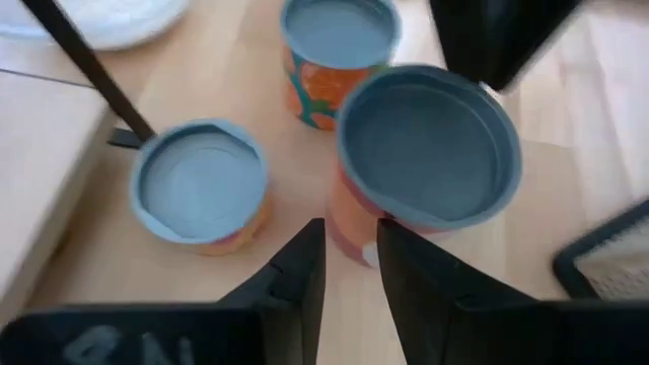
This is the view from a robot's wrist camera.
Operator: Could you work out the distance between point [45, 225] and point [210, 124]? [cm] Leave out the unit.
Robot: 8.2
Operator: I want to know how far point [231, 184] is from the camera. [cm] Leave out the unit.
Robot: 16.6
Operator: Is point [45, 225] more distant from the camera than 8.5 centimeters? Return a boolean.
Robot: True
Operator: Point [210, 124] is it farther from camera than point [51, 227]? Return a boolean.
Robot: True
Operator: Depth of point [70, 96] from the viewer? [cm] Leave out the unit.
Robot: 15.4
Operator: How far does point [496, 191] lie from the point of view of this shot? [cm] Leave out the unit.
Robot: 11.1
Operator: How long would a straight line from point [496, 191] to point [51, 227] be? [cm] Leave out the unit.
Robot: 17.3
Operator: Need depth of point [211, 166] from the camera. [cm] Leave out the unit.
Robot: 16.9
